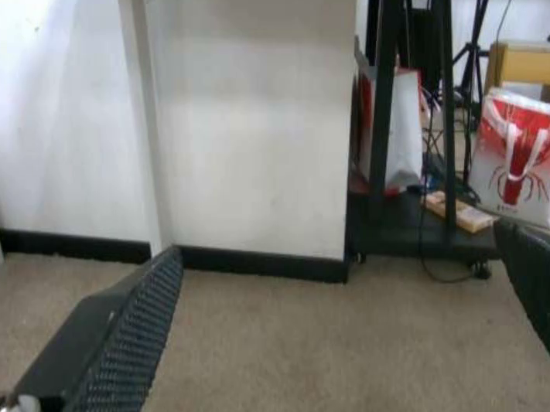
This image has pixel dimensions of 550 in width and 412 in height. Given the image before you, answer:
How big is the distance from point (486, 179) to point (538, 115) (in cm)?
21.5

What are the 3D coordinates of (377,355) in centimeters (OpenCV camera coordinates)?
(20.6, 22.6, 73.7)

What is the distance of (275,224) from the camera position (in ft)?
3.034

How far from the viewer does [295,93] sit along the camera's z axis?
2.707ft

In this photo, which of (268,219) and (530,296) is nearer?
(530,296)

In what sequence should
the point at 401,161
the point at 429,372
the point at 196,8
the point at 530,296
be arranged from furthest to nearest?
the point at 401,161 → the point at 196,8 → the point at 429,372 → the point at 530,296

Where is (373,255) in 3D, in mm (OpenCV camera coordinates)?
(279, 105, 1038)

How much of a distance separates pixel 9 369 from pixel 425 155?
1309 millimetres

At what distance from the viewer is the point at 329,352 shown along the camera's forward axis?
0.748m

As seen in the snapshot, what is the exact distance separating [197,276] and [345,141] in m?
0.446

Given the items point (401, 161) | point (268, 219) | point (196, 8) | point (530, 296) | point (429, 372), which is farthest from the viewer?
point (401, 161)

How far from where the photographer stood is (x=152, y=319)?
95mm

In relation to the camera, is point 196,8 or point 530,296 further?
point 196,8

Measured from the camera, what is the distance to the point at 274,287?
0.927 m

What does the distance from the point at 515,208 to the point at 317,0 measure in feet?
2.992

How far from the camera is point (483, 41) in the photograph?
8.653 ft

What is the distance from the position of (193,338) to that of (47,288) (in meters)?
0.408

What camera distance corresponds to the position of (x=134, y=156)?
93.1 cm

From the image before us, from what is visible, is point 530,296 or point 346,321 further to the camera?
point 346,321

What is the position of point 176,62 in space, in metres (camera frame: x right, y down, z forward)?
(-0.211, -0.234, 0.847)

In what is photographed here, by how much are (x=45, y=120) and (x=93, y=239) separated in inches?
9.51

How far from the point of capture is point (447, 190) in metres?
0.965

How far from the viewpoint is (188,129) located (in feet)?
2.909
